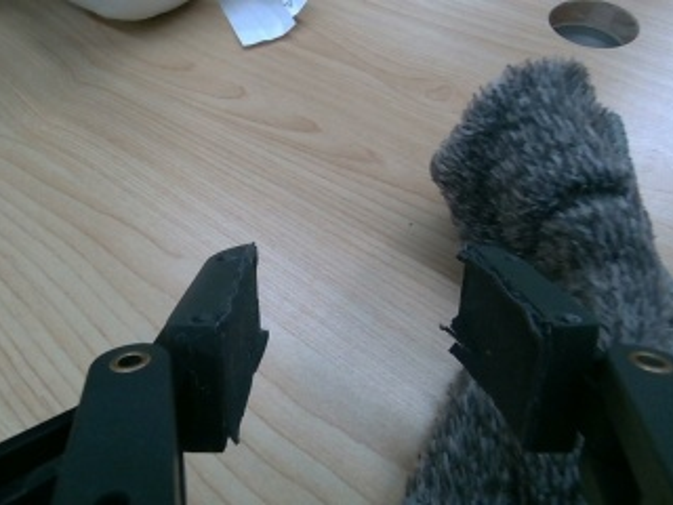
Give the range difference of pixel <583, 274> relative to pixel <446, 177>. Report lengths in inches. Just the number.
-1.3

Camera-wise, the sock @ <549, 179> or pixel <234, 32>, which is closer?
sock @ <549, 179>

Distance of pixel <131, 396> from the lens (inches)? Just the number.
2.3

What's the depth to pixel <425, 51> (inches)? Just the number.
10.4

